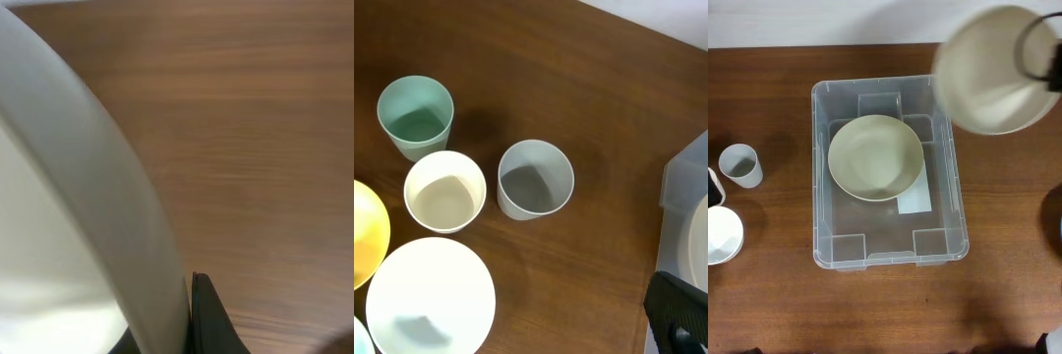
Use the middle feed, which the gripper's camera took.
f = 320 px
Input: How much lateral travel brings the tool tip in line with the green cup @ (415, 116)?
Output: 10.0 cm left
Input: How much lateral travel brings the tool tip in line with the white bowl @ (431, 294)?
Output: 7.0 cm left
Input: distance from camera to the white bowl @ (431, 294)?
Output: 34.1 cm
